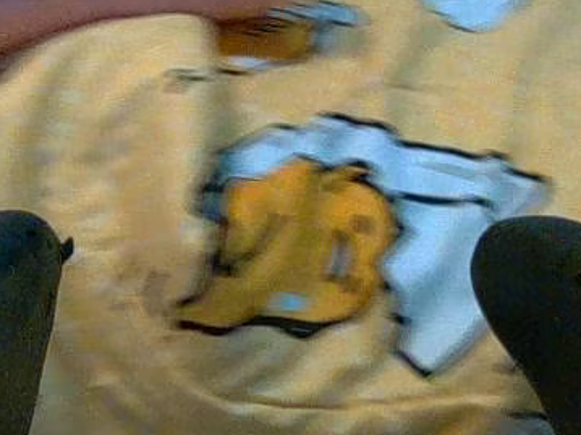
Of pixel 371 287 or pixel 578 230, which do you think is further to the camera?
pixel 371 287

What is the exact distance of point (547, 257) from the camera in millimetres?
90

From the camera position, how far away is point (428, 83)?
513 millimetres

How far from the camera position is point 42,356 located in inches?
3.76

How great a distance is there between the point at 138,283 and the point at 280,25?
318 mm

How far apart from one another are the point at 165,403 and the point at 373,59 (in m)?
0.307

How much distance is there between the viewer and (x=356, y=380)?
0.410 meters

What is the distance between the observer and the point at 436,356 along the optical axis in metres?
0.410

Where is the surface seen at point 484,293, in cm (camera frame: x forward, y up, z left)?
(10.7, -1.2, -3.0)

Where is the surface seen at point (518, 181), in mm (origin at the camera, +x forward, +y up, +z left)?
(447, 24, -148)

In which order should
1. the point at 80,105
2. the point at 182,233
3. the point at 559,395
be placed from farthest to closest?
1. the point at 80,105
2. the point at 182,233
3. the point at 559,395

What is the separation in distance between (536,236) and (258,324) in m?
0.303

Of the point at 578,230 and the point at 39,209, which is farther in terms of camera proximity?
the point at 39,209

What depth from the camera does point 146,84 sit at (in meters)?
0.443

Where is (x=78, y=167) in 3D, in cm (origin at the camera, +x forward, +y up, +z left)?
(44.0, 3.4, 14.6)

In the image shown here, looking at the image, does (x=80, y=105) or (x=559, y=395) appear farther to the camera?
(x=80, y=105)

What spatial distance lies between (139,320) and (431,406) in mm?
181

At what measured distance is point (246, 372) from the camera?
1.282 ft

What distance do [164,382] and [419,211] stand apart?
19.5 cm

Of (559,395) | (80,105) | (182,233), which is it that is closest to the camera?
(559,395)

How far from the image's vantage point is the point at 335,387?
0.407 meters

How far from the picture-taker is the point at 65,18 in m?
0.509

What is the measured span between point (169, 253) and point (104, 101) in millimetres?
139
